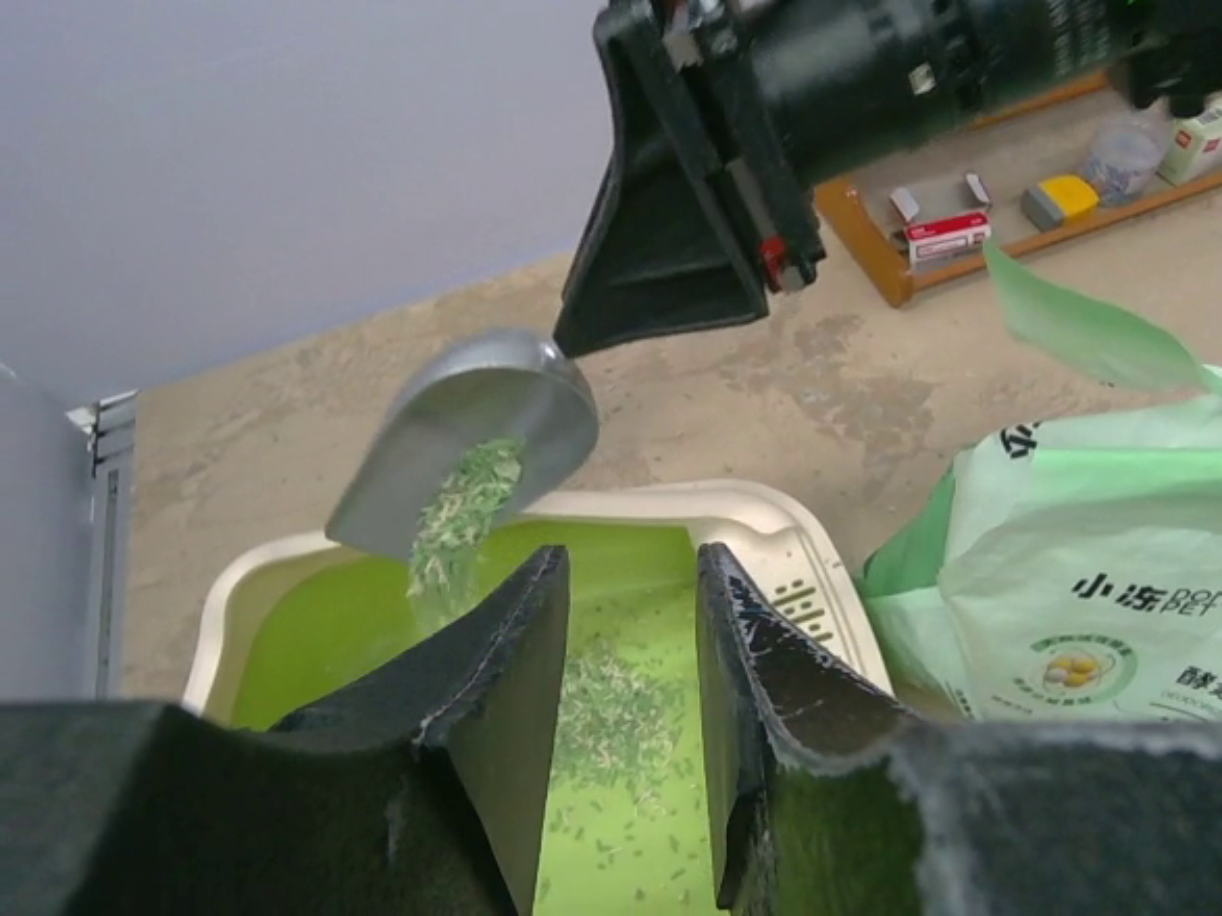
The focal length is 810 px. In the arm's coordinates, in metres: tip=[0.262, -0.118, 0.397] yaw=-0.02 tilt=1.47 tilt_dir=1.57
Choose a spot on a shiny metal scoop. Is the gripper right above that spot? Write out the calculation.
Shiny metal scoop: pixel (502, 384)
Going straight down, the gripper lands at: (732, 868)
Error right in the image ≈ -0.070 m
Error up in the image ≈ 0.130 m
Image right, in the arm's axes = (cos(yaw), sin(yaw)) = (cos(-0.02), sin(-0.02)) = (1.000, -0.020)
Image up, in the arm's axes = (-sin(yaw), cos(yaw)) = (0.020, 1.000)
Move = error right · image right + error up · image up = -0.070 · (1.000, -0.020) + 0.130 · (0.020, 1.000) = (-0.067, 0.131) m
Goal = tip + move = (0.262, -0.118) + (-0.067, 0.131) = (0.195, 0.013) m
Length of the move = √((-0.067)² + 0.131²) = 0.147 m
Lined up (within 0.02 m)? 0.147 ≥ 0.02, so no
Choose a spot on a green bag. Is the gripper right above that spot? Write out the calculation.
Green bag: pixel (1108, 563)
Going straight down, the gripper lands at: (732, 868)
Error right in the image ≈ 0.149 m
Error up in the image ≈ 0.063 m
Image right, in the arm's axes = (cos(yaw), sin(yaw)) = (cos(-0.02), sin(-0.02)) = (1.000, -0.020)
Image up, in the arm's axes = (-sin(yaw), cos(yaw)) = (0.020, 1.000)
Move = error right · image right + error up · image up = 0.149 · (1.000, -0.020) + 0.063 · (0.020, 1.000) = (0.150, 0.060) m
Goal = tip + move = (0.262, -0.118) + (0.150, 0.060) = (0.412, -0.058) m
Length of the move = √(0.150² + 0.060²) = 0.162 m
Lined up (within 0.02 m)? 0.162 ≥ 0.02, so no
